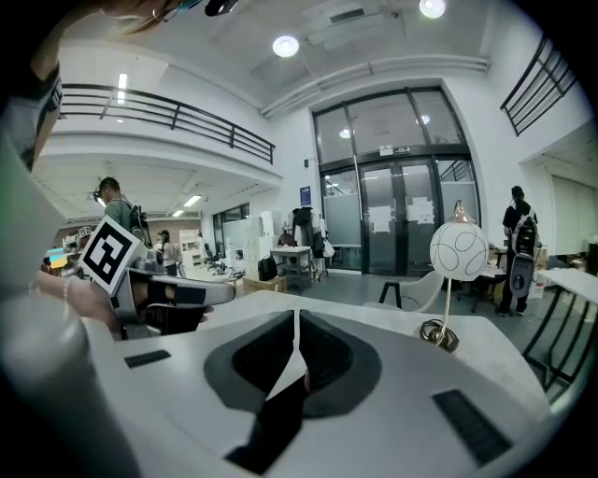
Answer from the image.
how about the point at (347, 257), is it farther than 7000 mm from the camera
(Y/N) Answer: N
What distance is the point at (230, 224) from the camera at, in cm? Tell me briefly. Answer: From the lens, the point at (230, 224) is about 504.5 cm away.
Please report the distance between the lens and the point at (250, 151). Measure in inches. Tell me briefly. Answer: From the lens, the point at (250, 151) is about 116.3 in away.
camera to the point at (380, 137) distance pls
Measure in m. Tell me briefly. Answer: The point at (380, 137) has a depth from the camera of 2.443 m.
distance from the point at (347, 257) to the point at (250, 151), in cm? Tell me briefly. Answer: The point at (347, 257) and the point at (250, 151) are 343.4 cm apart.
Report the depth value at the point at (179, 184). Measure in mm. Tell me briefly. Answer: The point at (179, 184) is at a depth of 2815 mm.
